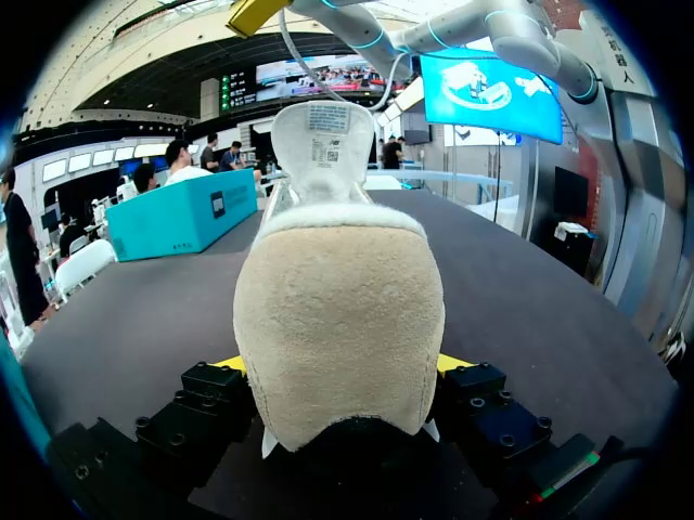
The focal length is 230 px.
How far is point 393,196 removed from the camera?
0.774 metres

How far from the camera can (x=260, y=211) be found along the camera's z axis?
65.7 cm

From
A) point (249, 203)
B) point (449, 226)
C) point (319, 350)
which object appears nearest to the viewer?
point (319, 350)

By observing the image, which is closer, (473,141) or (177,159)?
(177,159)

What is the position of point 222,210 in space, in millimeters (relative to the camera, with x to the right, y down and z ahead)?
(-273, -123, 454)

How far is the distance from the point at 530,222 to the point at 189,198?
197.1 cm

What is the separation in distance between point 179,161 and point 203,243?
1324mm

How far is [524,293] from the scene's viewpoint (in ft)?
0.684

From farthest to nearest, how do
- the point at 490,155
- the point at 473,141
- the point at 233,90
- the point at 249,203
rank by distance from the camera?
the point at 233,90
the point at 473,141
the point at 490,155
the point at 249,203

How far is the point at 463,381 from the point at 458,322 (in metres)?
0.132

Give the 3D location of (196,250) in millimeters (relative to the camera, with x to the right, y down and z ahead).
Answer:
(-277, -27, 365)

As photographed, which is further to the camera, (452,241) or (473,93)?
(473,93)

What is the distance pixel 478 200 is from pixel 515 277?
295.5cm

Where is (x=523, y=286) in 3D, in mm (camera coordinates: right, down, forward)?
(222, 26, 221)

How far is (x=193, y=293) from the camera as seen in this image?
0.242 metres

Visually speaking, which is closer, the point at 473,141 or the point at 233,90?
the point at 473,141

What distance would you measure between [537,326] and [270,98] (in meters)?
7.330

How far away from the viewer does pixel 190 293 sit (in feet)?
0.791

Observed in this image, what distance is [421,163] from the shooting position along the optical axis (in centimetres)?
511.9

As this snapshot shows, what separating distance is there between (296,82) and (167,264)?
706.6cm

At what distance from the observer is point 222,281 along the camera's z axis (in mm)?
269

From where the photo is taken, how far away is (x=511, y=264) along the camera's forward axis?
27.3 centimetres

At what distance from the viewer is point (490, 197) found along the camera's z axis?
2.315 m
